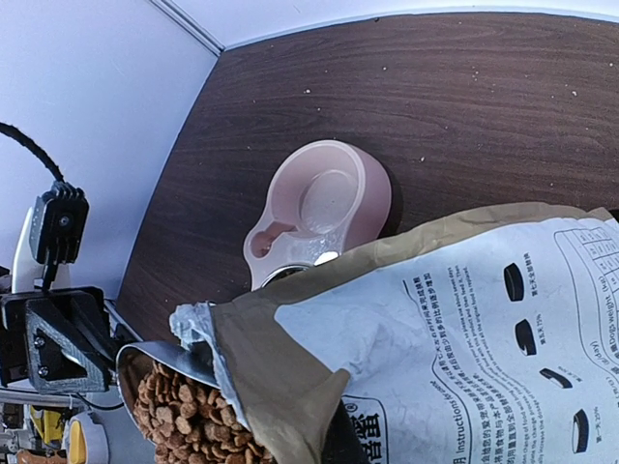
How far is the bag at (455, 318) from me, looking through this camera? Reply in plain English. Looks like 5.4in.
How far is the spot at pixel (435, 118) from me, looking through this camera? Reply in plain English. Looks like 15.2in.
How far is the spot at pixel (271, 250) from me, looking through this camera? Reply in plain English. Looks like 15.5in.
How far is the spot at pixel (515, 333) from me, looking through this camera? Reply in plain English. Looks like 5.3in.
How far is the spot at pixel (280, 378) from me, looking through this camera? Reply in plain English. Looks like 3.5in.
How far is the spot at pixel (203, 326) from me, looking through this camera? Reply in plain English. Looks like 4.4in.
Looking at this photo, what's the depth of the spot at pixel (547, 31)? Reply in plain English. Its depth is about 12.9in.
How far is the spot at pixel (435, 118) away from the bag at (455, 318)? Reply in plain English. Best guess: 12.8in.
